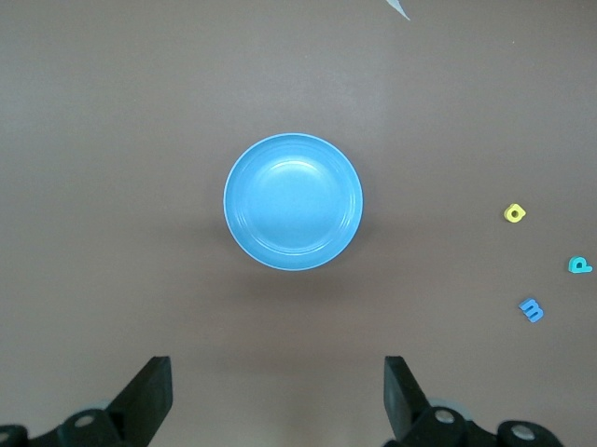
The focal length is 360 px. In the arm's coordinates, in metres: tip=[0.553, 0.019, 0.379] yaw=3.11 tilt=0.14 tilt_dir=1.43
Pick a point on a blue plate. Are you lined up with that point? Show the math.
Blue plate: pixel (293, 193)
Where the gripper would land: (298, 210)
Gap right in the picture ~ -0.007 m
Gap up in the picture ~ 0.025 m
Picture right, in the arm's axes = (cos(yaw), sin(yaw)) = (cos(3.11), sin(3.11)) = (-1.000, 0.032)
Picture up, in the arm's axes = (-sin(yaw), cos(yaw)) = (-0.032, -1.000)
Move = gap right * picture right + gap up * picture up = -0.007 * (-1.000, 0.032) + 0.025 * (-0.032, -1.000) = (0.006, -0.025) m
Goal = tip + move = (0.553, 0.019) + (0.006, -0.025) = (0.559, -0.006) m
Distance to move = sqrt(0.006**2 + (-0.025)**2) = 0.026 m
Lined up (within 0.02 m)? 0.026 >= 0.02, so no
